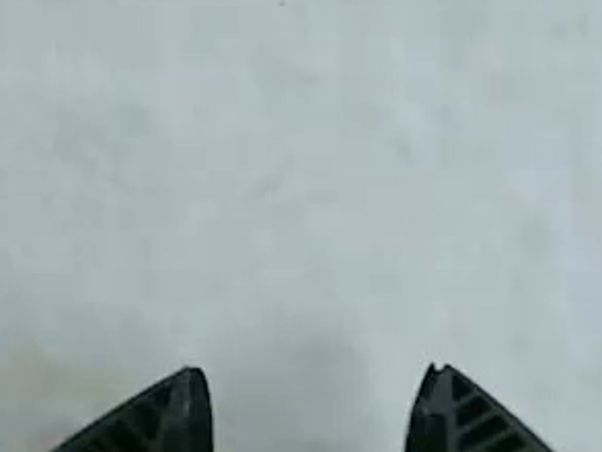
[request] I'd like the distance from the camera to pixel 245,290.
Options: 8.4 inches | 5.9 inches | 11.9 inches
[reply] 8.4 inches
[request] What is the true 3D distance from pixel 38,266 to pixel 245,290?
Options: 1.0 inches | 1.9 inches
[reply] 1.9 inches
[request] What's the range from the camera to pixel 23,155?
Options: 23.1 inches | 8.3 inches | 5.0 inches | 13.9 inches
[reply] 8.3 inches
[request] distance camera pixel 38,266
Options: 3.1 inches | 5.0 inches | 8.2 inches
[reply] 8.2 inches
